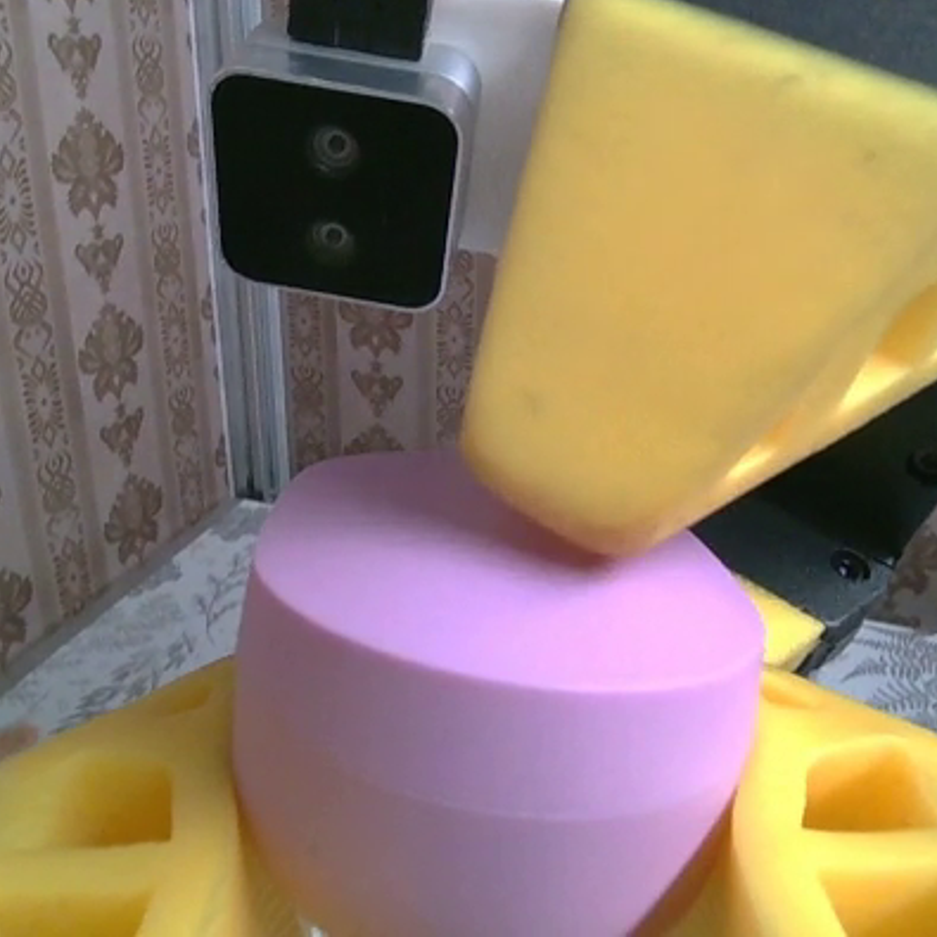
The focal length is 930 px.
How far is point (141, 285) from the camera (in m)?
0.694
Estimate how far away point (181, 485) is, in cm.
77.0
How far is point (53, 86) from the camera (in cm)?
58.9
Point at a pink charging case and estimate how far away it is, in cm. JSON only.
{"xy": [494, 729], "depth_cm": 5.4}
